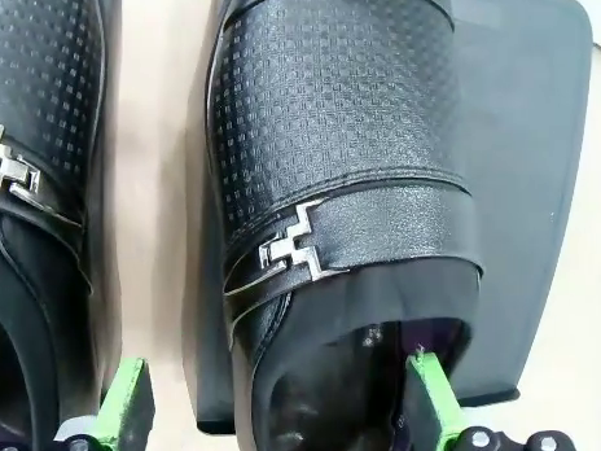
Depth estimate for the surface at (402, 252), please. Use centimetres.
It's about 12.4 cm away.
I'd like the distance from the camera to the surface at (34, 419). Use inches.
It's roughly 4.8 in from the lens.
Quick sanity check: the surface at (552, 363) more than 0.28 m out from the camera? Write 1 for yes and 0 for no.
1
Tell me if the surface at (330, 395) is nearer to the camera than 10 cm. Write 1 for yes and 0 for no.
0
